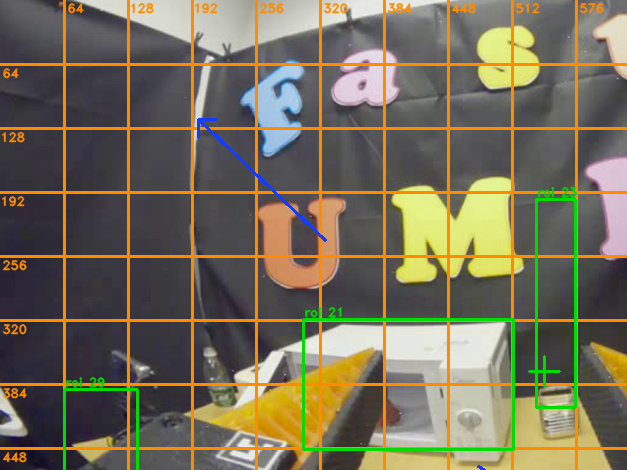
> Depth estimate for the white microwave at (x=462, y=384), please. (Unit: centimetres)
56.0
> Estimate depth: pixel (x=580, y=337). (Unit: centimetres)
85.7
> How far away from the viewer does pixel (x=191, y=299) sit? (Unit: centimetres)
140.4
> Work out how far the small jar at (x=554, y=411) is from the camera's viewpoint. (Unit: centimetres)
60.5
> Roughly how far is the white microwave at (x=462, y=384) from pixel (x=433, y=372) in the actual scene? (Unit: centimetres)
6.4
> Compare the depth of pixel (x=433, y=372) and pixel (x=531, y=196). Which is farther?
pixel (x=531, y=196)
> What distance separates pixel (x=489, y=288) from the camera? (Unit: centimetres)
99.8
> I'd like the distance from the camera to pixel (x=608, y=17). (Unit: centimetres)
81.5
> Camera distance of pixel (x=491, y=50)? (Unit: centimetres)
103.5
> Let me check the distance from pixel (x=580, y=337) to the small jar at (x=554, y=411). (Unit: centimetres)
36.7
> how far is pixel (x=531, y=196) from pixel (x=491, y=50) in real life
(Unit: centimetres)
56.9
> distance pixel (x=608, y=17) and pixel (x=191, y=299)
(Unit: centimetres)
183.3
